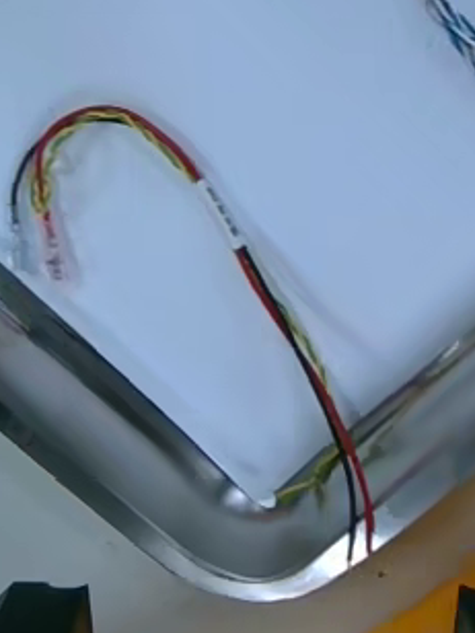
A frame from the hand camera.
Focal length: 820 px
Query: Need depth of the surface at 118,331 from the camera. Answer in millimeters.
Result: Roughly 275 mm.
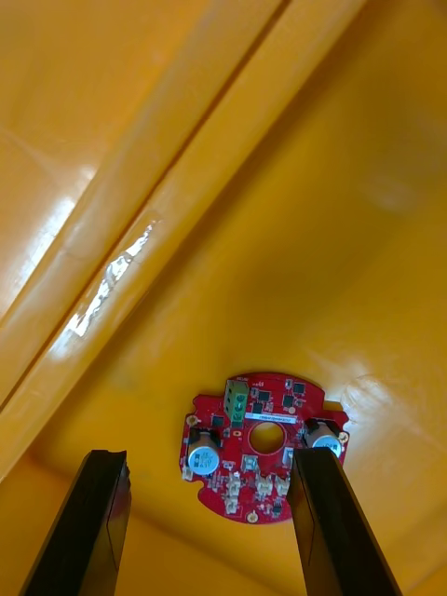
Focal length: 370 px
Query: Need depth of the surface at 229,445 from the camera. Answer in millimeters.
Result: Roughly 199 mm.
